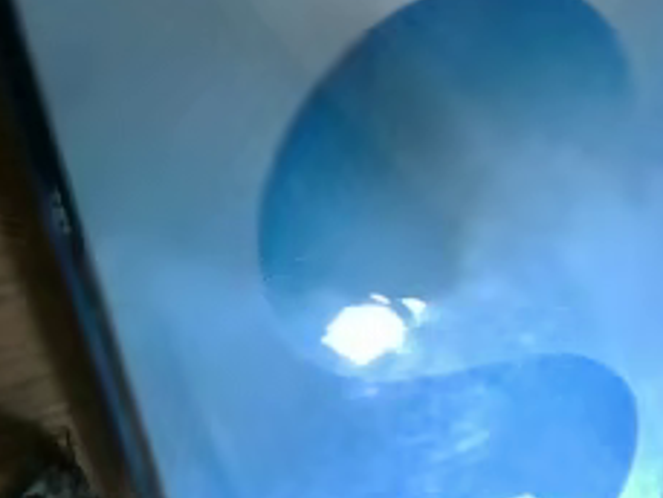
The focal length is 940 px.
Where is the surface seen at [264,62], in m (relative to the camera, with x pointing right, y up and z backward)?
(-0.005, 0.015, -0.075)

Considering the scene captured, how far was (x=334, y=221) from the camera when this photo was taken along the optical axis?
8.7 centimetres

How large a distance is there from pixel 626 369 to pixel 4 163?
0.267 feet

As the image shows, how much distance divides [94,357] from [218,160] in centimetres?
2.2

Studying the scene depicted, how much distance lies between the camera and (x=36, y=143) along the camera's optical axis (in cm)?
7.2

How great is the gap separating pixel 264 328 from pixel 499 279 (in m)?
0.027

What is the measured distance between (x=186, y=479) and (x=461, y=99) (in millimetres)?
46

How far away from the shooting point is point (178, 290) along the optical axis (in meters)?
0.083

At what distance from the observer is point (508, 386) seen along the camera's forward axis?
0.111m

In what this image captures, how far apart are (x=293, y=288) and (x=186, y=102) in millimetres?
22

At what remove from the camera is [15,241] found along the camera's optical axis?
86 millimetres

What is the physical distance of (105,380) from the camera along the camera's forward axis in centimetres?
8.8

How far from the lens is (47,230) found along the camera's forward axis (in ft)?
0.266

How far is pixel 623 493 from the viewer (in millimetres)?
139

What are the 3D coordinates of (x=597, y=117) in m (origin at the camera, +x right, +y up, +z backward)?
(0.028, 0.014, -0.095)

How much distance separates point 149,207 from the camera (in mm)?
78

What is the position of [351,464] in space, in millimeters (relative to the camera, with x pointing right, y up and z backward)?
(2, -24, -106)

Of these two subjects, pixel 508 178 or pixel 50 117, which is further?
pixel 508 178
